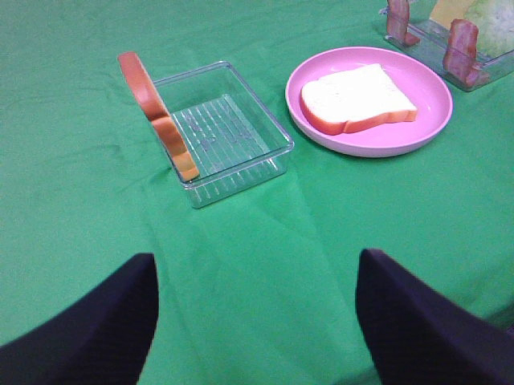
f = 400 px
Which thirds line could the plate at (389, 139) reach without crossing the centre of the frame: left or right?
A: right
B: left
=> A
If the arm must approach the bread at (354, 100) from the side without crossing over the lettuce at (491, 15) in the image, should it come from the right or left?
A: right
B: left
=> B
If you stood in front of the camera looking at it, would the lettuce at (491, 15) be on your left?
A: no
B: yes
=> B
